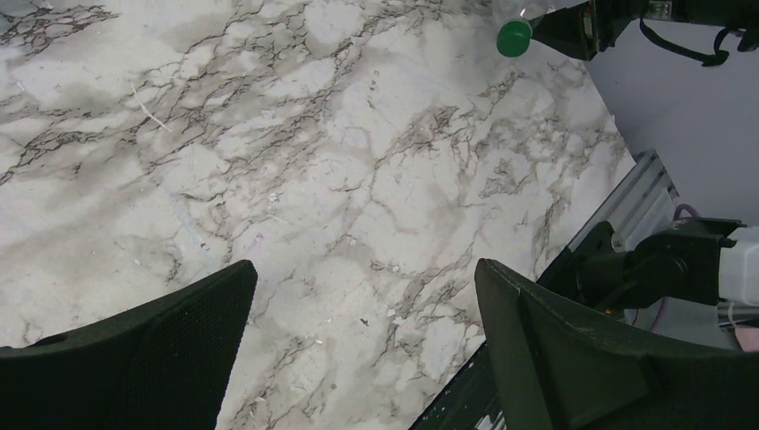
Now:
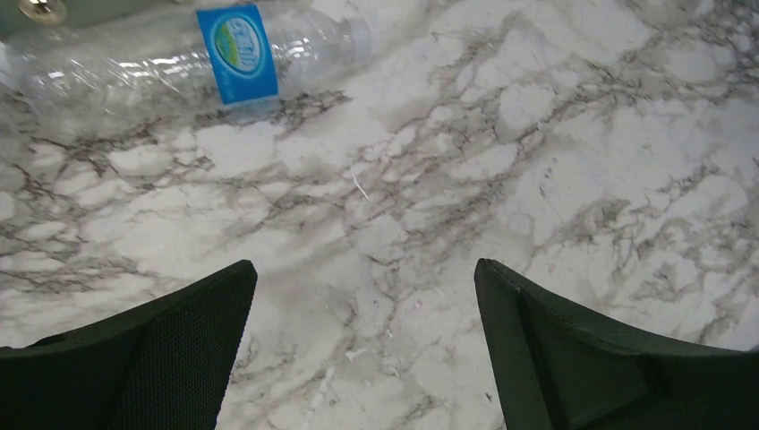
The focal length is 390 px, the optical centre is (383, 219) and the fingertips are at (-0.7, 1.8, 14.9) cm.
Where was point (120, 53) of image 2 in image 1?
out of view
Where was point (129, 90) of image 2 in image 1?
out of view
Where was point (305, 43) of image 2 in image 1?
out of view
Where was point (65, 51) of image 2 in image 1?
out of view
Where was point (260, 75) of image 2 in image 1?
out of view
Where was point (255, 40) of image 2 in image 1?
out of view
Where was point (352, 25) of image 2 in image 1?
out of view
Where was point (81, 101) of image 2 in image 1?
out of view
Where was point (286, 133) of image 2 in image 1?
[24, 57]
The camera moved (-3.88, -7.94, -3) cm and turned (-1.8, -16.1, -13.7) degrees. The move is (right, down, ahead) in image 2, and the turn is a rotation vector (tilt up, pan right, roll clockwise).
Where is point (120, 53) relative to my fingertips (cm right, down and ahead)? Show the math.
Match in image 1: out of view, so can't triangulate
Depth ≈ 24.7 cm
Right of the camera ≈ -16.9 cm
Down from the camera ≈ -10.7 cm
From the fingertips = (right, down, depth) − fingertips = (-16.9, -10.7, 24.7) − (-0.7, 1.8, 14.9) = (-16.2, -12.5, 9.8) cm
If I closed now, would that point be between the fingertips? no
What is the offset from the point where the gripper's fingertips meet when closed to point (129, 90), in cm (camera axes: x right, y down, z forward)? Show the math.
Match in image 1: out of view, so can't triangulate
Depth ≈ 26.4 cm
Right of the camera ≈ -17.4 cm
Down from the camera ≈ -8.9 cm
From the fingertips = (right, down, depth) − fingertips = (-17.4, -8.9, 26.4) − (-0.7, 1.8, 14.9) = (-16.7, -10.7, 11.5) cm
If I closed now, would that point be between the fingertips? no
